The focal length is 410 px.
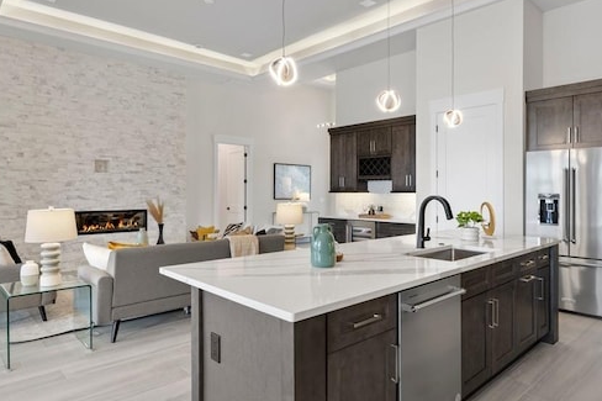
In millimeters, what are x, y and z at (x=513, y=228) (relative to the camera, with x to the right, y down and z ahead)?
(2584, 343, 4892)

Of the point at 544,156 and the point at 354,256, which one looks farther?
the point at 544,156

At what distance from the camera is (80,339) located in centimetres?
385

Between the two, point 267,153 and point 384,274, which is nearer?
point 384,274

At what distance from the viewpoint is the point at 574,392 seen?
8.89ft

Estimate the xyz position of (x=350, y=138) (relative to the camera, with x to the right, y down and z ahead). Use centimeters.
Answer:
(96, -118, 781)

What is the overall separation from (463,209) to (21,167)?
6520mm

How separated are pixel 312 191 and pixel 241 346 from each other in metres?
8.41

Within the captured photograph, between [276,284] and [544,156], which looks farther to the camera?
[544,156]

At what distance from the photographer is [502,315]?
283 cm

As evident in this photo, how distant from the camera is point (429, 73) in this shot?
18.5 feet

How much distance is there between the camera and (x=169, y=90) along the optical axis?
26.2ft

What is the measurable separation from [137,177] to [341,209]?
12.8 feet

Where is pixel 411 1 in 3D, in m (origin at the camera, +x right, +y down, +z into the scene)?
(1.53, -2.74, 5.56)

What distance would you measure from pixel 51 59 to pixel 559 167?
24.4ft

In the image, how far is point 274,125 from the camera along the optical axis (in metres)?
9.57

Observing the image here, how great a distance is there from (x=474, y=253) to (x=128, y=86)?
668 centimetres

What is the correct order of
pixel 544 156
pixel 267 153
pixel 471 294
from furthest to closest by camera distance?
1. pixel 267 153
2. pixel 544 156
3. pixel 471 294

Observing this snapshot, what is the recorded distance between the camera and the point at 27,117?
660 centimetres

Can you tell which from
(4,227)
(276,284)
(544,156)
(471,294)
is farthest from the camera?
(4,227)

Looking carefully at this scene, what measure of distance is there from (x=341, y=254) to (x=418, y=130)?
386 cm

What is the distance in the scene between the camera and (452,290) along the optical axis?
2.31 meters

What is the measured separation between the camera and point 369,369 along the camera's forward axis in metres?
1.87
